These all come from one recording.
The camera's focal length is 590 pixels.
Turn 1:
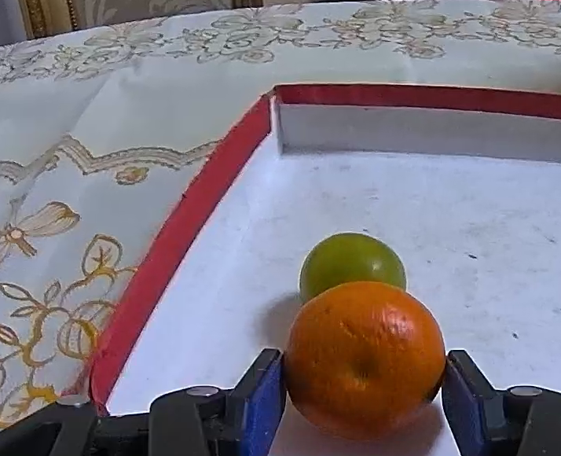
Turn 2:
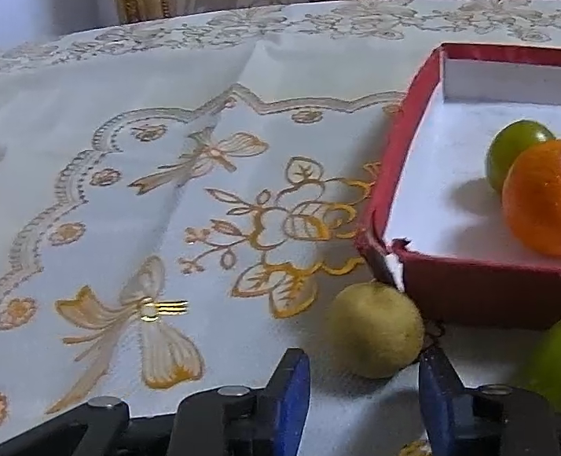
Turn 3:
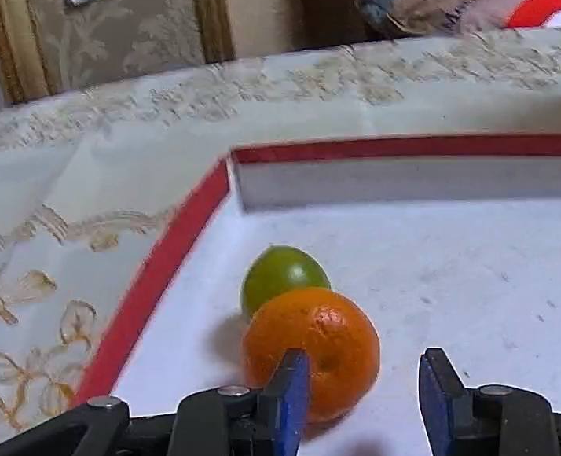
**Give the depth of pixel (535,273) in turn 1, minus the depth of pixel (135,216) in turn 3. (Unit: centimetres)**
-12 centimeters

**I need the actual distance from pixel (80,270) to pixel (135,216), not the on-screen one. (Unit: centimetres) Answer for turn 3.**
5 centimeters

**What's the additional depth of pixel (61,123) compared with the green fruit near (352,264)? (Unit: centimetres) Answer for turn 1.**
19 centimeters

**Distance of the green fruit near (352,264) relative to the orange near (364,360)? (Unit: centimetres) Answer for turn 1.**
4 centimeters

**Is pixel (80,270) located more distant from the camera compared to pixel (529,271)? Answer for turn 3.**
yes

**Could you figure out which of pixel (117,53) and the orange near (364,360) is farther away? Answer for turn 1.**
pixel (117,53)

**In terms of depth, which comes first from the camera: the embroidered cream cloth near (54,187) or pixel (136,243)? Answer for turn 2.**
pixel (136,243)

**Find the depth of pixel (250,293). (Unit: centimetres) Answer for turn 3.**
22 centimeters

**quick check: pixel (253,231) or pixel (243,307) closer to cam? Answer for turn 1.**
pixel (243,307)

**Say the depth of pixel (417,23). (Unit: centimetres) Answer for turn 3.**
95 centimeters

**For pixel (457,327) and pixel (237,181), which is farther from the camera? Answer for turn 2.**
pixel (237,181)

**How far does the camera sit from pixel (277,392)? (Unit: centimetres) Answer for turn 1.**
14 centimeters

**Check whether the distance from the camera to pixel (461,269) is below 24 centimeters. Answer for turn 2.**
yes

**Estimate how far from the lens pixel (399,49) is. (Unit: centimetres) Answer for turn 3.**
50 centimeters

